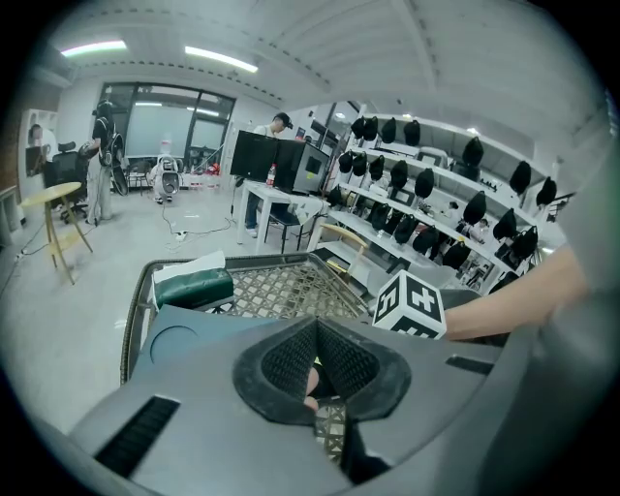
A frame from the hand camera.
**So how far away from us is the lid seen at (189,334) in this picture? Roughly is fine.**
Approximately 16 cm.

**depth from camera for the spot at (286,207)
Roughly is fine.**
Approximately 189 cm.

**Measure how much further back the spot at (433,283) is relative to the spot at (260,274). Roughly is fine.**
Approximately 43 cm.

